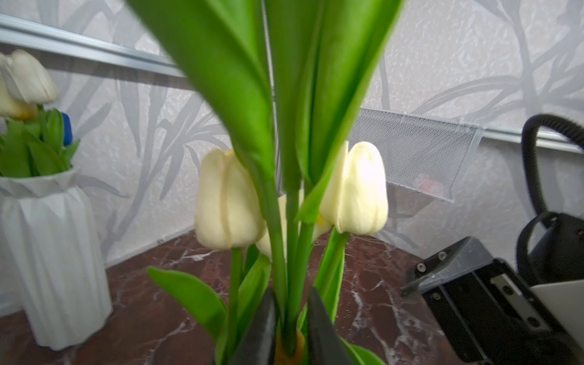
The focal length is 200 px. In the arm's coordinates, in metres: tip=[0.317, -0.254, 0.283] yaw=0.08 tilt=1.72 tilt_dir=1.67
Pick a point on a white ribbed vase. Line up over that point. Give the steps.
White ribbed vase: pixel (53, 252)
Spot straight below the gripper: (289, 300)
Offset right in the image ≈ -0.275 m
Offset up in the image ≈ 0.140 m
Image right, in the arm's axes = (cos(yaw), sin(yaw)) = (cos(0.08), sin(0.08)) = (0.997, 0.080)
Image up, in the arm's axes = (-sin(yaw), cos(yaw)) = (-0.080, 0.997)
Move = offset right · image right + offset up · image up = -0.275 · (0.997, 0.080) + 0.140 · (-0.080, 0.997) = (-0.285, 0.118) m
Target = tip + move = (0.317, -0.254) + (-0.285, 0.118) = (0.032, -0.136) m
Distance to move = √((-0.285)² + 0.118²) = 0.308 m
Already lined up (within 0.02 m)? 0.308 ≥ 0.02, so no
